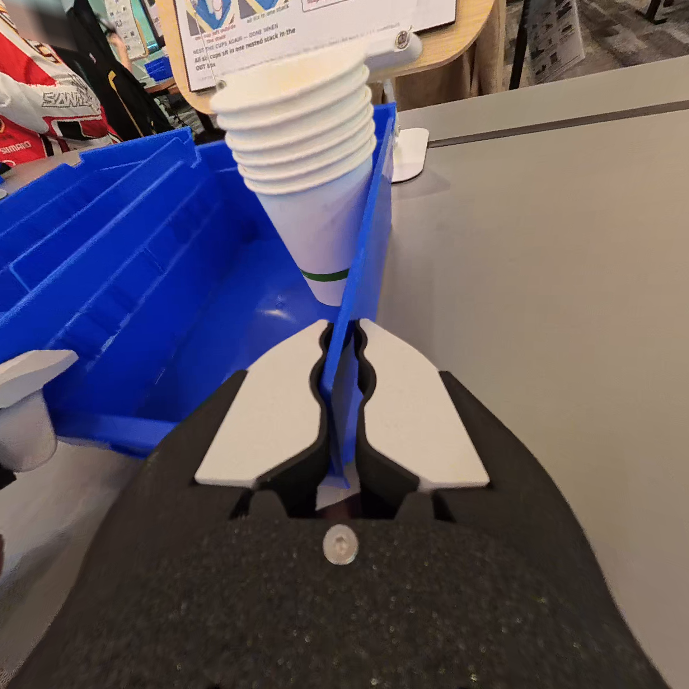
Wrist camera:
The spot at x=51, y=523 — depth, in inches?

7.7 inches.

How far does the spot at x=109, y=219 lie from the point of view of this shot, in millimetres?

289 millimetres.

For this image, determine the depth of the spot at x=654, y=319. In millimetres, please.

188 millimetres.

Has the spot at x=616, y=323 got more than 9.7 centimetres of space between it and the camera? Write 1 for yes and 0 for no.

1

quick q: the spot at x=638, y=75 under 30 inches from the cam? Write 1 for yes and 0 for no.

1

